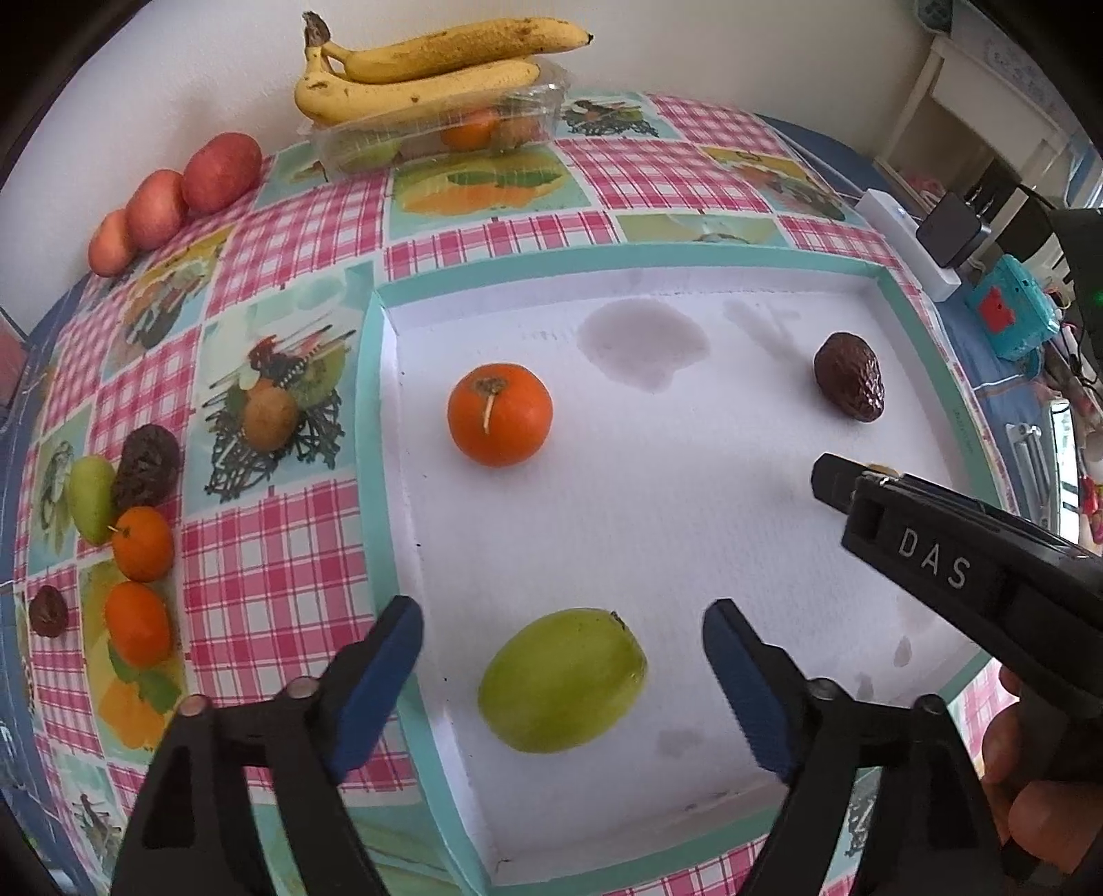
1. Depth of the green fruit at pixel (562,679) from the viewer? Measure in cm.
10.3cm
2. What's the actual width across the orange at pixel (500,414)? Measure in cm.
3.6cm
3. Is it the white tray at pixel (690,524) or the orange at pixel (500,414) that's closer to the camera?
the orange
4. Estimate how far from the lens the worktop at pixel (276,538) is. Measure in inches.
5.7in
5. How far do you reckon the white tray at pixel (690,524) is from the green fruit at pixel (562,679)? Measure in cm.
7.9cm
